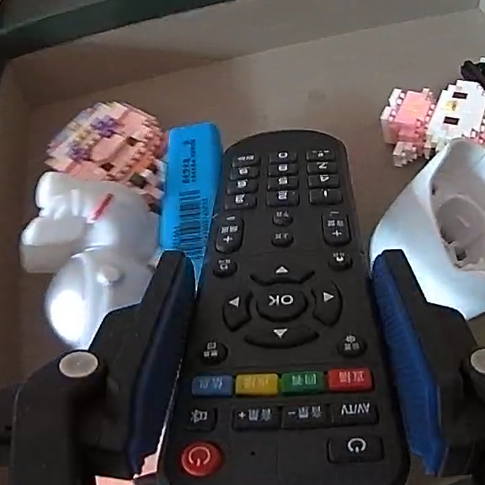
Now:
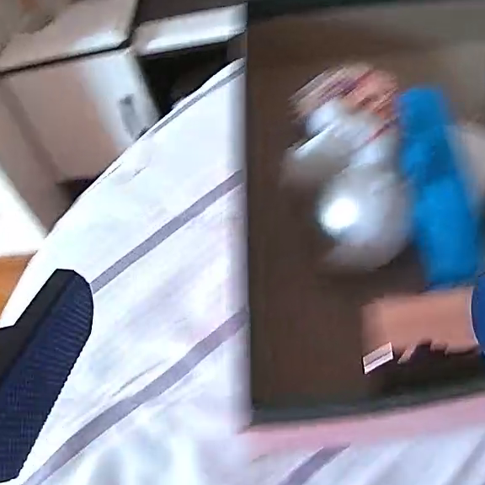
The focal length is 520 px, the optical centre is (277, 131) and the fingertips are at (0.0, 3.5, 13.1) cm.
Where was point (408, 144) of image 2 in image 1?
[161, 206]
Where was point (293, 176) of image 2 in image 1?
[29, 261]
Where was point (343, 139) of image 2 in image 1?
[70, 217]
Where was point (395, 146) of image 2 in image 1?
[137, 216]
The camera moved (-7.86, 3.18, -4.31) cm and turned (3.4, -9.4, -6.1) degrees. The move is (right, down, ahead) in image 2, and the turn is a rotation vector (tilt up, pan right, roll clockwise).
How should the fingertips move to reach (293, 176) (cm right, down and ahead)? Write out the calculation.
Same point in image 1: (29, 261)
Lens distortion: too large to triangulate
Depth ~ 23.0 cm
Right of the camera = (x - centre x) * depth / focal length = (293 - 277) * 23.0 / 520 = 0.7 cm
Down from the camera = (y - centre y) * depth / focal length = (176 - 131) * 23.0 / 520 = 2.0 cm
Offset = (right, down, depth) - fingertips = (0.7, 2.0, 23.0) - (0.0, 3.5, 13.1) = (0.7, -1.5, 9.9) cm
Between the fingers? no
